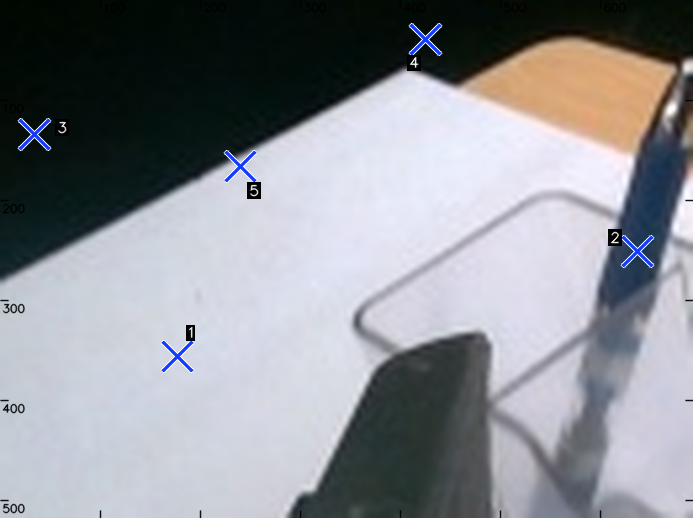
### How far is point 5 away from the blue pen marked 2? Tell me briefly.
roughly 13.8 inches

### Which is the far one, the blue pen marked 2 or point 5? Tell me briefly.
That's point 5.

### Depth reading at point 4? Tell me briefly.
That's 54.6 inches.

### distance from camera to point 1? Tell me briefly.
I'd estimate 17.6 inches.

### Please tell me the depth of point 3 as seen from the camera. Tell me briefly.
46.8 inches.

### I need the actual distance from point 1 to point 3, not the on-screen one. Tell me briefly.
It's about 31.1 inches.

